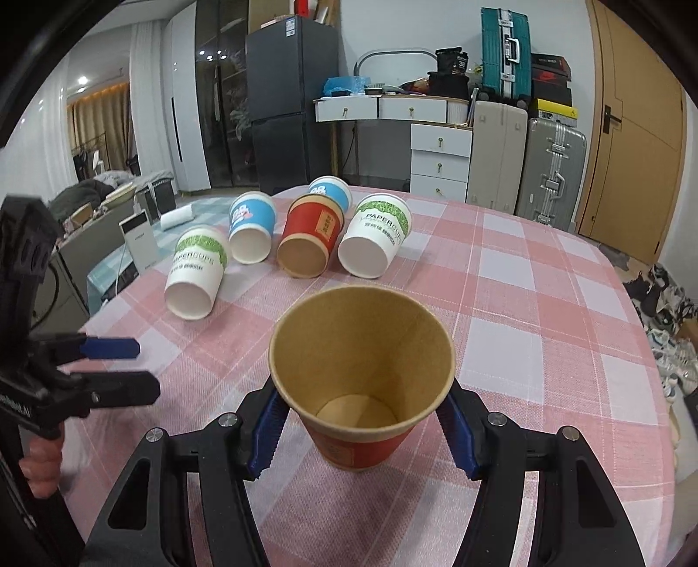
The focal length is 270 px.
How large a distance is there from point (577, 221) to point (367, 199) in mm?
2143

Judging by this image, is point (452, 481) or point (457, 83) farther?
point (457, 83)

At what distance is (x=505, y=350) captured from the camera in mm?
199

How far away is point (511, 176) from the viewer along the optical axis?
119.8cm

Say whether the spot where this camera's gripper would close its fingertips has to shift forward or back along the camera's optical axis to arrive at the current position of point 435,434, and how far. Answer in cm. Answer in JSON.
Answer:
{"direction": "forward", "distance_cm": 2.1}

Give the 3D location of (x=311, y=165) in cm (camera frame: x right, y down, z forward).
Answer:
(-33.7, -94.0, 166.6)

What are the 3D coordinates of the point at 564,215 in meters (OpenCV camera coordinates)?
(1.163, -0.486, 1.136)

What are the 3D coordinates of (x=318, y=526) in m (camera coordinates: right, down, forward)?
(-0.023, 0.123, 0.106)

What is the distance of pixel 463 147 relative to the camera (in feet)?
4.022

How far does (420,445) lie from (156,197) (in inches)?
63.75

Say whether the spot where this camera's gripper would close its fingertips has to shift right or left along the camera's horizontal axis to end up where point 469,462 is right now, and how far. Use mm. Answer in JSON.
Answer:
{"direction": "right", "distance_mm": 32}

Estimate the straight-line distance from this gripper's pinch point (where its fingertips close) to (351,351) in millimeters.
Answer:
18

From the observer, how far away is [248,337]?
0.220 metres

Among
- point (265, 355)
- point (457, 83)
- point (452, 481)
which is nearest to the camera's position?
point (452, 481)

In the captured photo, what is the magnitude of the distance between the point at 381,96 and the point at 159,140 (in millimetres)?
2454

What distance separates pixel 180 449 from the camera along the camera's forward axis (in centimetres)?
6.2

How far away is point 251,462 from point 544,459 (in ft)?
0.303

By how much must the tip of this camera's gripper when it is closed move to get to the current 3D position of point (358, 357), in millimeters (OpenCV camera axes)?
(-2, -5, 17)

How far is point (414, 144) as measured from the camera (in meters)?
1.327

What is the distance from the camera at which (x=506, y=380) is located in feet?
0.579

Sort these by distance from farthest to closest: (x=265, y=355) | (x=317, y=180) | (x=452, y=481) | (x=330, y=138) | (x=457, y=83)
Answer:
(x=330, y=138) → (x=457, y=83) → (x=317, y=180) → (x=265, y=355) → (x=452, y=481)

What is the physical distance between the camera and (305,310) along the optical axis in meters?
0.118

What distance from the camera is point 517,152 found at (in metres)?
1.097

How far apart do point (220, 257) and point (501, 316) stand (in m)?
0.292

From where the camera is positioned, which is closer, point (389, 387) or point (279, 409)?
point (279, 409)

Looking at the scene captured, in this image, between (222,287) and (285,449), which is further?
(222,287)

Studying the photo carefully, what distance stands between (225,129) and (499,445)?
2563 millimetres
